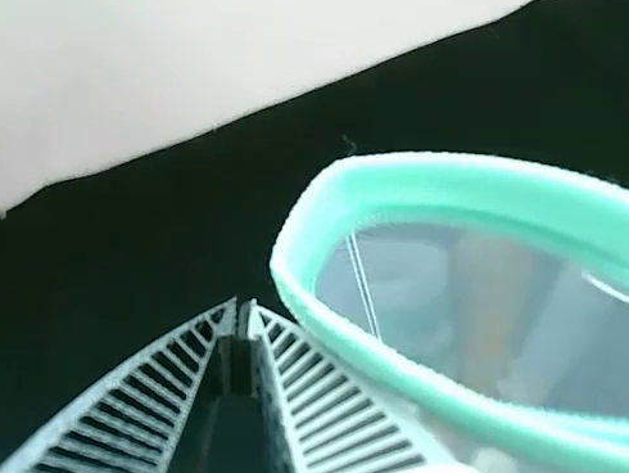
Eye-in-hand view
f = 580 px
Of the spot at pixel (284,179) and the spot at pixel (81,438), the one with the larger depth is the spot at pixel (284,179).
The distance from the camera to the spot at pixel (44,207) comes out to 39.9 cm.
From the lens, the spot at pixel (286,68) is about 44.7 cm away.
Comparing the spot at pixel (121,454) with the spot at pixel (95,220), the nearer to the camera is the spot at pixel (121,454).
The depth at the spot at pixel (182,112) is 44.7 cm.
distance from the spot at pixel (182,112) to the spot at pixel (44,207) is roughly 12.5 cm
